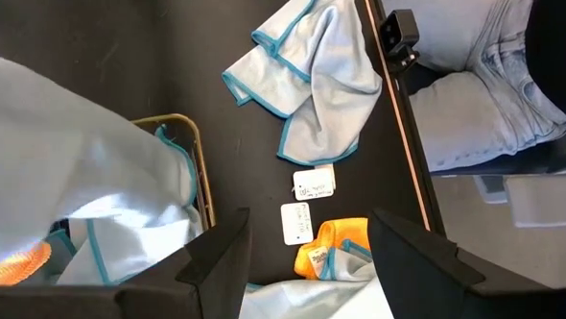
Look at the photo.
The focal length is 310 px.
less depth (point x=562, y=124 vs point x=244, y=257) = point x=244, y=257
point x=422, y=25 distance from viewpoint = 74.3 cm
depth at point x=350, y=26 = 39.8 cm
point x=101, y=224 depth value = 28.4 cm
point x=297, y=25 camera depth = 41.8 cm
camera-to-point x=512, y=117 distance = 68.2 cm
